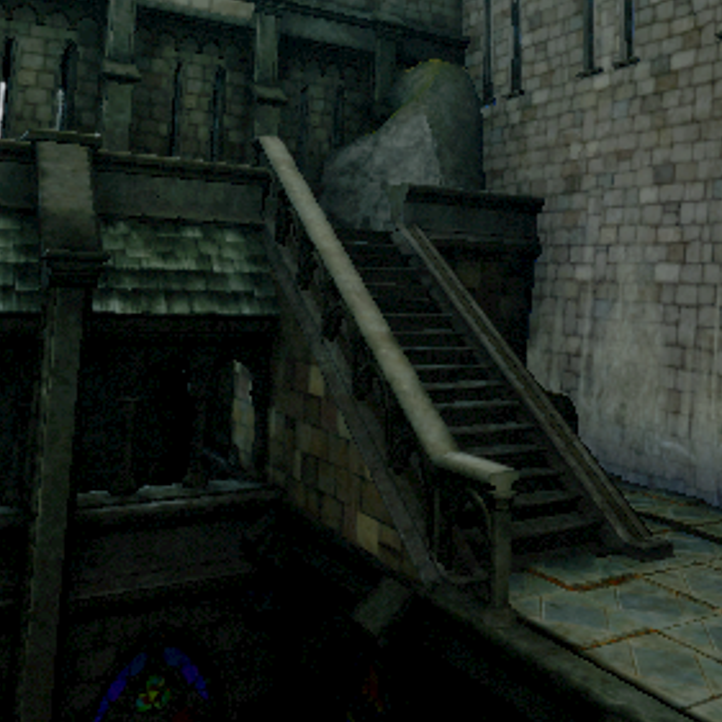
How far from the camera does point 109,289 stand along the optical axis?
1113cm

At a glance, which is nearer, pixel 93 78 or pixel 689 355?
pixel 689 355

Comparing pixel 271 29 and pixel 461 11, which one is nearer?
pixel 271 29

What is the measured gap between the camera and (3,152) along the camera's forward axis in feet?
36.5

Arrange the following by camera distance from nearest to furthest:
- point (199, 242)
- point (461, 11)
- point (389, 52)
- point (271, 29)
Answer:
point (199, 242) → point (271, 29) → point (389, 52) → point (461, 11)

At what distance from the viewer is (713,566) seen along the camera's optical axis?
9.76 m

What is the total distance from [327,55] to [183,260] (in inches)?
284

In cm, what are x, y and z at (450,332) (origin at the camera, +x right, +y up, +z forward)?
(137, 50, 1249)

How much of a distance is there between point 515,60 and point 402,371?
10.1 meters

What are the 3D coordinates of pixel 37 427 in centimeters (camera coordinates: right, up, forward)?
(-382, -68, 1035)

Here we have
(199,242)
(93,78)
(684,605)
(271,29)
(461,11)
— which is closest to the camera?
(684,605)

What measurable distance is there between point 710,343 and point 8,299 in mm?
9784

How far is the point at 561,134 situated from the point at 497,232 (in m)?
2.37

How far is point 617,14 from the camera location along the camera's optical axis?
14.1m

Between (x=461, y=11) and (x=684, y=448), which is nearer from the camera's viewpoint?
(x=684, y=448)

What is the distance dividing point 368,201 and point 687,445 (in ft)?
25.3

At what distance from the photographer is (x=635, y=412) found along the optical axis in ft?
44.4

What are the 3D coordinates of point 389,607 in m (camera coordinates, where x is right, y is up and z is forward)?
(0.31, -2.37, 9.09)

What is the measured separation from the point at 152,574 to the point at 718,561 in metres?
6.88

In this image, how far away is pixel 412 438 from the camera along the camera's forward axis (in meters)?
9.28

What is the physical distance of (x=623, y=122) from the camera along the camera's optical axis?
1403cm

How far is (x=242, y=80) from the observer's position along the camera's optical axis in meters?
16.0

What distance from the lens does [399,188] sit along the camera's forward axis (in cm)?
1446
